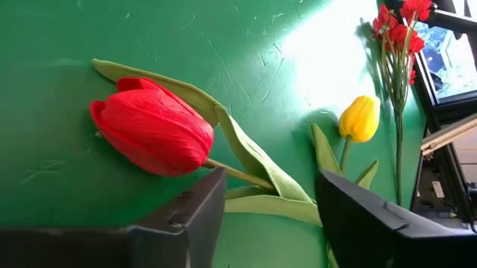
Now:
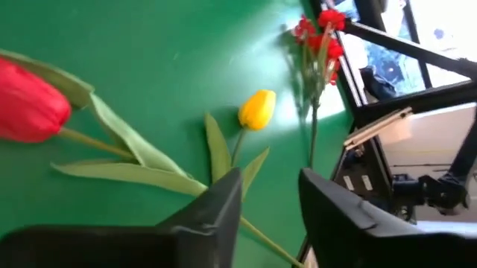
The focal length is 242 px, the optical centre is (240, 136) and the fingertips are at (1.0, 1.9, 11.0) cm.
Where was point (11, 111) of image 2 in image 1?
[174, 144]
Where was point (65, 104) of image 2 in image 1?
[211, 128]
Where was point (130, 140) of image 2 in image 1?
[267, 166]
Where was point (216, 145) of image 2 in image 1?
[326, 160]
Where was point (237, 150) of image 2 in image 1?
[343, 165]
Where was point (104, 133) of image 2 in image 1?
[232, 155]
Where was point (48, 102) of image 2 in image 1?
[203, 129]
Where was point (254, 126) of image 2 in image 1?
[360, 138]
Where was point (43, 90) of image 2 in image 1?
[194, 115]
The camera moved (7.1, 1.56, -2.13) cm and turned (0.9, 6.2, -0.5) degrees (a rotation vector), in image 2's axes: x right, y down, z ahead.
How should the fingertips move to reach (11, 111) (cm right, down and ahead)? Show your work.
Same point in image 1: (174, 144)
Lens distortion: small
Without the rotation = (174, 144) rotated by (-0.9, -6.2, 0.5) degrees = (145, 147)
Parallax in x = 145 - 11 = 134 px
Pixels from centre = 145 - 240 = -95 px
Depth = (focal length * move right - pixels from centre * move ahead) / parallax = (242 * 7.1 - (-95) * (-2.13)) / 134 = (1718.2 - 202.35) / 134 = 1515.85 / 134 = 11.3 cm
Right of the camera = (x - centre x) * depth / focal length = (11 - 240) * 11.3 / 242 = -10.7 cm
Down from the camera = (y - centre y) * depth / focal length = (111 - 136) * 11.3 / 242 = -1.2 cm
Offset = (right, down, depth) - fingertips = (-10.7, -1.2, 11.3) - (1.0, 1.9, 11.0) = (-11.7, -3.1, 0.3) cm
Would closing now pinch that exact spot? no
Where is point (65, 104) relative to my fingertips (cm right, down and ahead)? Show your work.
Same point in image 1: (211, 128)
Lens distortion: small
Without the rotation = (211, 128) rotated by (-0.9, -6.2, 0.5) degrees = (184, 131)
Parallax in x = 184 - 65 = 119 px
Pixels from centre = 184 - 240 = -56 px
Depth = (focal length * move right - pixels from centre * move ahead) / parallax = (242 * 7.1 - (-56) * (-2.13)) / 119 = (1718.2 - 119.28) / 119 = 1598.92 / 119 = 13.4 cm
Right of the camera = (x - centre x) * depth / focal length = (65 - 240) * 13.4 / 242 = -9.7 cm
Down from the camera = (y - centre y) * depth / focal length = (104 - 136) * 13.4 / 242 = -1.8 cm
Offset = (right, down, depth) - fingertips = (-9.7, -1.8, 13.4) - (1.0, 1.9, 11.0) = (-10.7, -3.7, 2.4) cm
Would closing now pinch that exact spot? no
